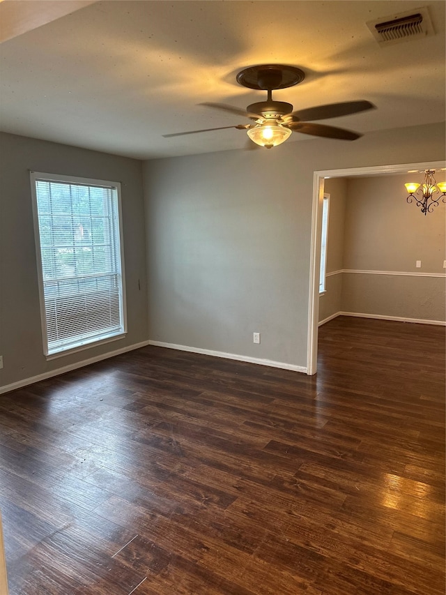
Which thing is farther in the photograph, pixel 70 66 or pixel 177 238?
pixel 177 238

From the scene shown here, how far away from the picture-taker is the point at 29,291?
395 centimetres

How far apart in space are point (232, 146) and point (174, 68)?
216 centimetres

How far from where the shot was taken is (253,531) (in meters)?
2.06

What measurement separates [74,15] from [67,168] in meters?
2.79

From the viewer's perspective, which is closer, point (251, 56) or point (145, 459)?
point (251, 56)

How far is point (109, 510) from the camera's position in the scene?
2221 millimetres

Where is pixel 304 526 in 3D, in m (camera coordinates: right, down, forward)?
(0.44, 1.24, 2.09)

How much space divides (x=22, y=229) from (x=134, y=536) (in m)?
3.05

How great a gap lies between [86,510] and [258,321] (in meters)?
2.81

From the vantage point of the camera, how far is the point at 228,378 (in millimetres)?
4211

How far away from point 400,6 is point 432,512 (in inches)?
99.4

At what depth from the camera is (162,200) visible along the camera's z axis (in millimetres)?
5074

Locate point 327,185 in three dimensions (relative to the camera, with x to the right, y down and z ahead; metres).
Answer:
(1.69, -1.82, 6.28)

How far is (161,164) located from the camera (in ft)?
16.3

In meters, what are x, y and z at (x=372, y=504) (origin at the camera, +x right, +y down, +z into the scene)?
(0.87, 1.21, 2.25)

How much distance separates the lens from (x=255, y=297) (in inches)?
180

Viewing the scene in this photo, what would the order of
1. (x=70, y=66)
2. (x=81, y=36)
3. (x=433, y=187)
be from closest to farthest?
(x=81, y=36) → (x=70, y=66) → (x=433, y=187)

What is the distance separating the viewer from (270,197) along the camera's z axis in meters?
4.29

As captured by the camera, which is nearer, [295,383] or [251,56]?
[251,56]

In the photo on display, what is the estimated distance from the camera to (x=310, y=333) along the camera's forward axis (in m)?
4.24

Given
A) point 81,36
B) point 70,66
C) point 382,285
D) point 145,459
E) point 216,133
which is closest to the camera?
point 81,36

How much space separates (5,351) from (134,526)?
8.10ft
